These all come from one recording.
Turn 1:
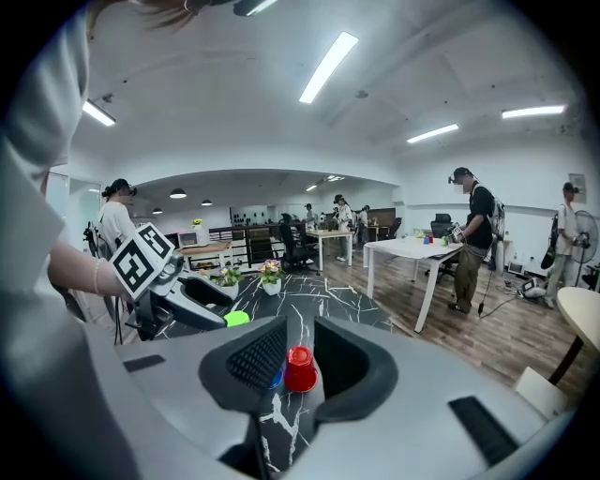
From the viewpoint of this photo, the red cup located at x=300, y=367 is 0.21 m away.
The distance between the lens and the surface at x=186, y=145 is 1.84 m.
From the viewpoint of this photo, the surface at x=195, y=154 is 1.96 m away.
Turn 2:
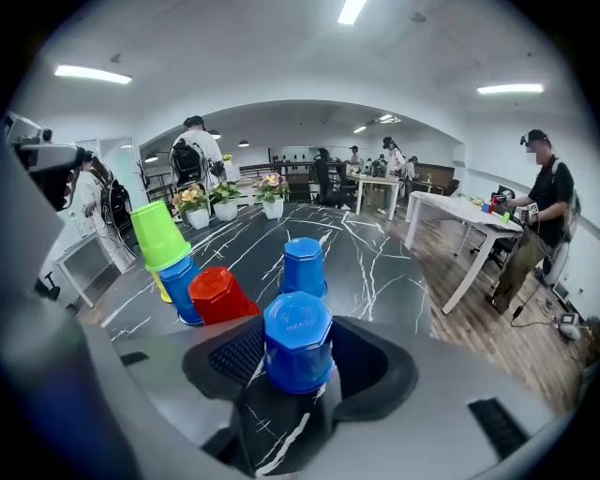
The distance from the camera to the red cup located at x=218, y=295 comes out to 0.11 m.
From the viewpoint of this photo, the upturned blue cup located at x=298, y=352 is 0.09 m away.
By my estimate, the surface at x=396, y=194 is 2.12 m from the camera.
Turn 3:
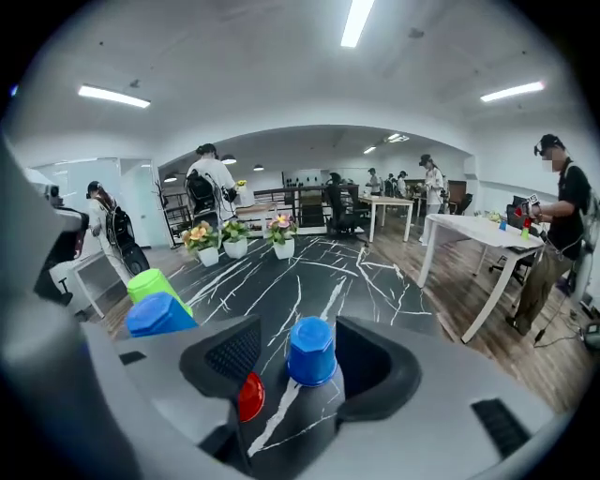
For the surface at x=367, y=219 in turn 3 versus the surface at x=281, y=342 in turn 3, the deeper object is the surface at x=367, y=219 in turn 3.
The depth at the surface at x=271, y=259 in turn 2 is 0.29 m.
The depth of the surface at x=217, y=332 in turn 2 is 0.07 m.
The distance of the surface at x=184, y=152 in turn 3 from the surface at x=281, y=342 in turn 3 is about 3.66 m.
